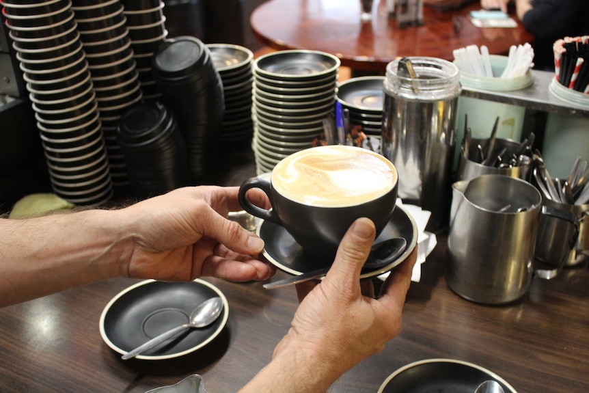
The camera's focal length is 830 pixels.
The black coffee cup at 326,196 — how wide is it in reality?
96 millimeters

Let me know whether the metal pitcher at 495,238 exceeds 200 millimeters in width.
No

Would the metal canister at 421,132 make it through a 130 millimeters-wide passage?
Yes

Which sits closer to the camera, the black coffee cup at 326,196 or the metal pitcher at 495,238, in this frame?
The black coffee cup

